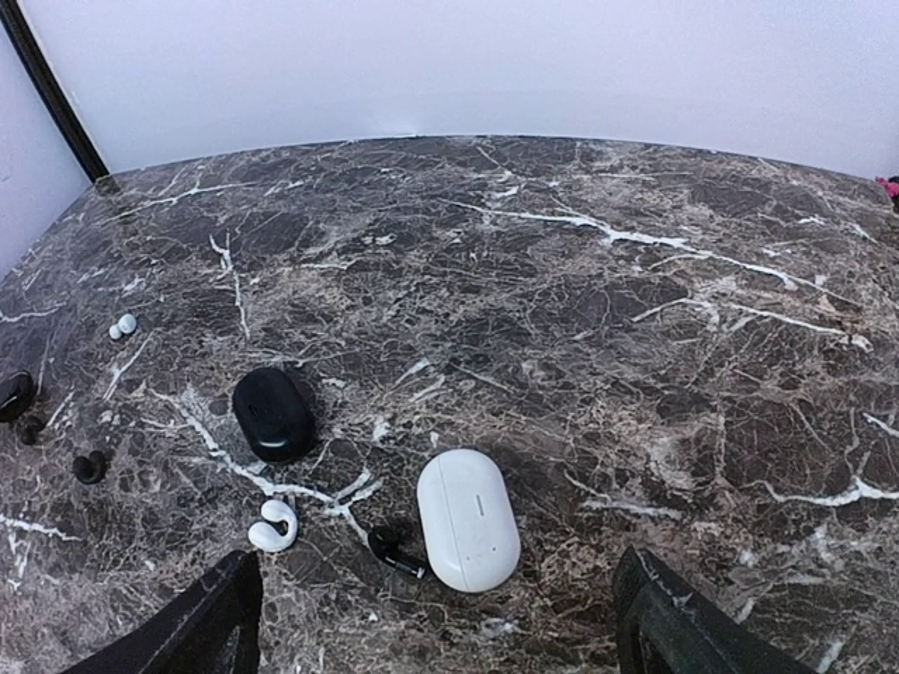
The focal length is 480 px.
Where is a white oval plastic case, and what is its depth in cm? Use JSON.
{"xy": [472, 541], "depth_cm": 18.5}
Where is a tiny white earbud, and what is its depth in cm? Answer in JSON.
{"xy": [127, 323], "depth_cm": 35.3}
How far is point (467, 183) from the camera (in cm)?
39.4
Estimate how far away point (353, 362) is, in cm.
28.9
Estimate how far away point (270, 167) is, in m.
0.496
